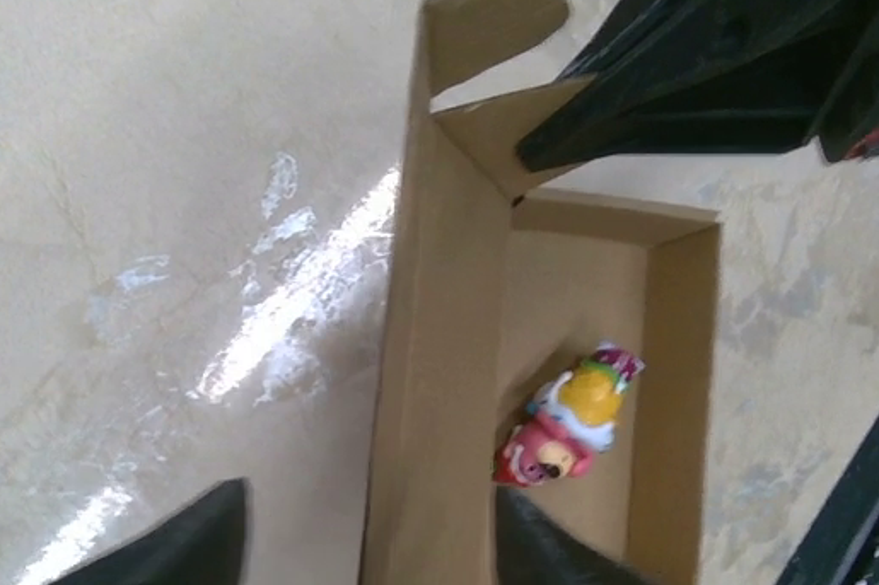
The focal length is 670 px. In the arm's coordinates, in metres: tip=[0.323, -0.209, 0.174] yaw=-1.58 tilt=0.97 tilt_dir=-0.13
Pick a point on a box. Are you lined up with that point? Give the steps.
Box: at (536, 278)
Spot straight below the gripper: (321, 478)
Offset right in the image: about 0.104 m
Offset up in the image: about 0.098 m
Image right, in the arm's axes = (cos(yaw), sin(yaw)) = (cos(-1.58), sin(-1.58)) = (-0.009, -1.000)
Image up, in the arm's axes = (-sin(yaw), cos(yaw)) = (1.000, -0.009)
Move = offset right * image right + offset up * image up = 0.104 * (-0.009, -1.000) + 0.098 * (1.000, -0.009) = (0.097, -0.105) m
Target = tip + move = (0.323, -0.209) + (0.097, -0.105) = (0.420, -0.314) m
Length of the move = sqrt(0.097^2 + (-0.105)^2) = 0.143 m
Lined up (within 0.02 m)? 0.143 >= 0.02, so no
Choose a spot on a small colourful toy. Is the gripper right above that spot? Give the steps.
Small colourful toy: at (567, 430)
Spot straight below the gripper: (321, 478)
Offset right in the image: about 0.102 m
Offset up in the image: about 0.021 m
Image right, in the arm's axes = (cos(yaw), sin(yaw)) = (cos(-1.58), sin(-1.58)) = (-0.009, -1.000)
Image up, in the arm's axes = (-sin(yaw), cos(yaw)) = (1.000, -0.009)
Move = offset right * image right + offset up * image up = 0.102 * (-0.009, -1.000) + 0.021 * (1.000, -0.009) = (0.020, -0.102) m
Target = tip + move = (0.323, -0.209) + (0.020, -0.102) = (0.343, -0.311) m
Length of the move = sqrt(0.020^2 + (-0.102)^2) = 0.104 m
Lined up (within 0.02 m)? 0.104 >= 0.02, so no
